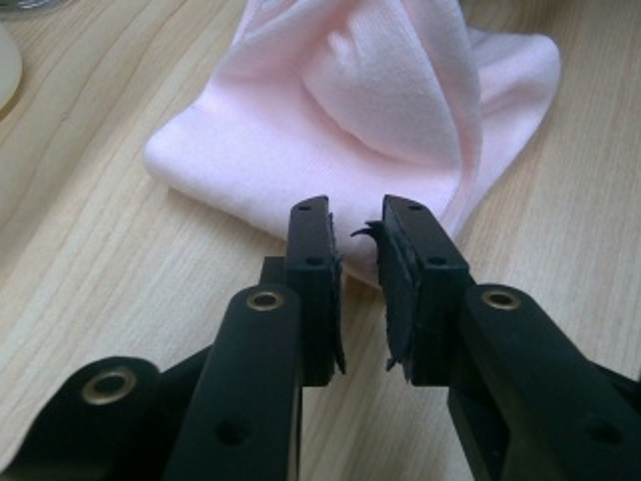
Q1. Tell me the distance between the surface at column 559, row 129 and the cloth seen at column 371, row 111.
A. 0.8 cm B. 3.6 cm C. 7.5 cm D. 1.7 cm
A1. C

Q2. Estimate how far from the lens the cloth seen at column 371, row 111 is.
A. 15.1 cm B. 10.2 cm
A2. B

Q3. Work out how far the surface at column 625, row 159 is from the camera's viewpoint.
A. 26.3 cm B. 6.7 cm C. 13.3 cm
A3. C

Q4. How far is the surface at column 595, row 213 away from the surface at column 625, row 159?
A. 2.3 cm B. 3.5 cm
A4. A

Q5. what is distance between the surface at column 517, row 191 and the surface at column 49, row 383
A. 14.0 cm B. 28.2 cm
A5. A

Q6. the surface at column 173, row 137 further from lens than the surface at column 559, row 129
A. No B. Yes
A6. A

Q7. How far are the surface at column 173, row 137 and the surface at column 441, row 133 from each other?
A. 6.8 cm B. 13.8 cm C. 28.1 cm
A7. A

Q8. Of the two, the surface at column 595, row 213 and the surface at column 441, row 133, which is closest to the camera?
A. the surface at column 441, row 133 B. the surface at column 595, row 213
A8. A

